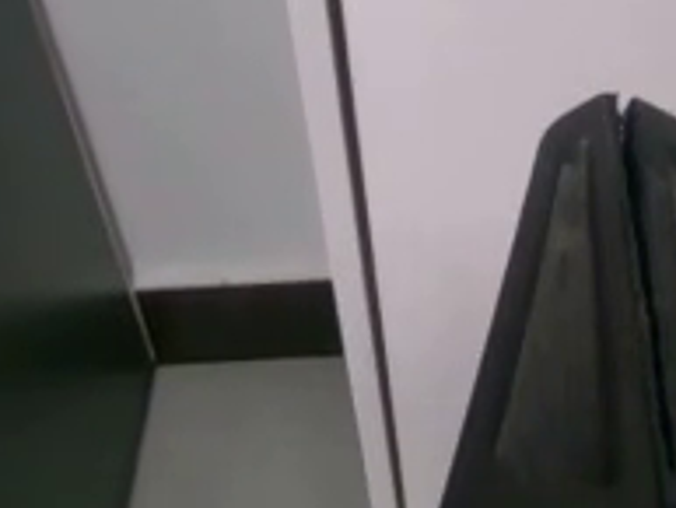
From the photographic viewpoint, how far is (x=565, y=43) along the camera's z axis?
28.7 cm

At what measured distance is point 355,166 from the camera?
1.047 ft

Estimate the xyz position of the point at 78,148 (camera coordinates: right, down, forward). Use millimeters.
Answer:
(-145, -61, 686)

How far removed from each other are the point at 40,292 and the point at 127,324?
0.492 feet

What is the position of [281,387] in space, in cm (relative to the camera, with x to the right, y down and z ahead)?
(-3.7, 9.1, 81.8)

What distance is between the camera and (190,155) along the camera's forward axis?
0.711 m

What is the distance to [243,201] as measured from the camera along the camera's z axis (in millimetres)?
737

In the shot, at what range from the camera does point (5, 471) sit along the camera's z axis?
0.577 meters

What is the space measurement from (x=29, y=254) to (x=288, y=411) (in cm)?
25.0

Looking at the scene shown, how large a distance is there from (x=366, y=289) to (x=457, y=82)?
84 millimetres

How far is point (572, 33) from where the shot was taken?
0.933 feet

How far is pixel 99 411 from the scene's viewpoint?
2.343ft

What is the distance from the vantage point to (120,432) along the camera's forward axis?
76.2cm

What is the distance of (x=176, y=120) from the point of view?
69.1 centimetres

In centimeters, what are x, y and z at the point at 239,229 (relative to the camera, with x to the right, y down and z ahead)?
(-6.1, -1.6, 75.6)
